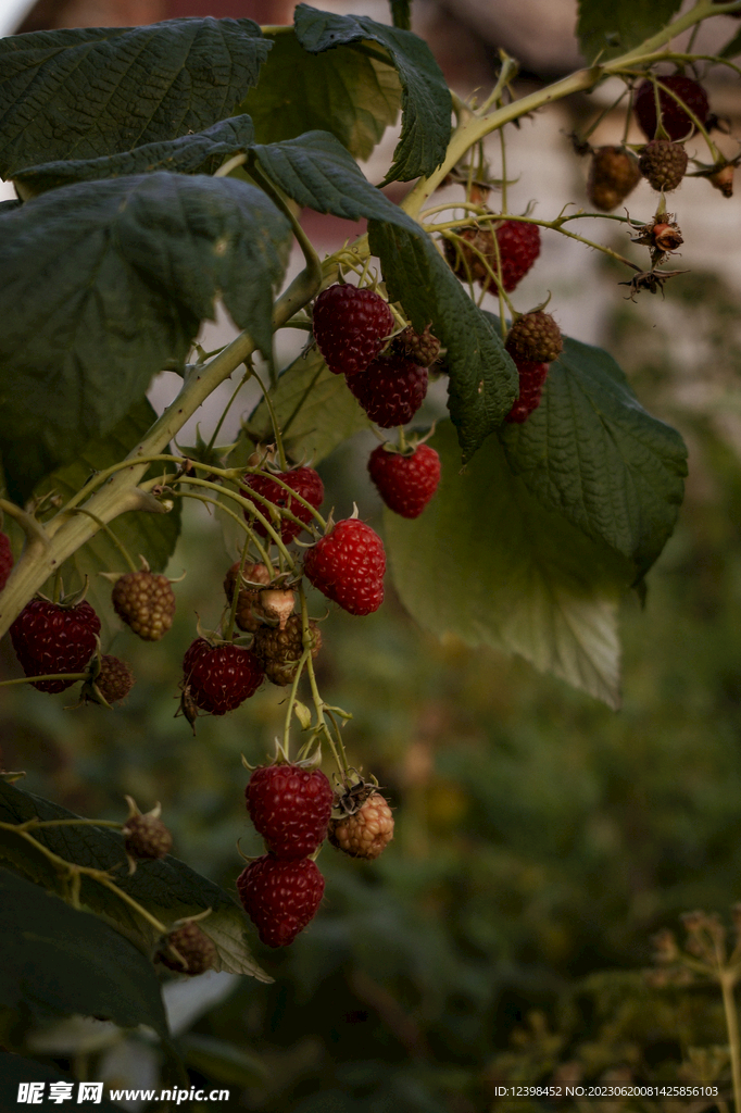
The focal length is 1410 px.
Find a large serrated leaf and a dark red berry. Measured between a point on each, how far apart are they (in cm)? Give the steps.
Large serrated leaf: at (406, 276), depth ≈ 31.0 cm
Dark red berry: at (280, 896), depth ≈ 32.8 cm
Difference across the image ≈ 14.4 cm
Depth difference = 32.8 − 31.0 = 1.8 cm
Straight-line distance = √(difference across the image² + depth difference²) = √(14.4² + 1.8²) = 14.5 cm
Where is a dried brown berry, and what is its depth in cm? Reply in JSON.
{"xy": [145, 603], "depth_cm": 30.3}
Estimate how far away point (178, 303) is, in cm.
26.5
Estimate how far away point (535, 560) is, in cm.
46.5
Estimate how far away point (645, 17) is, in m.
0.452
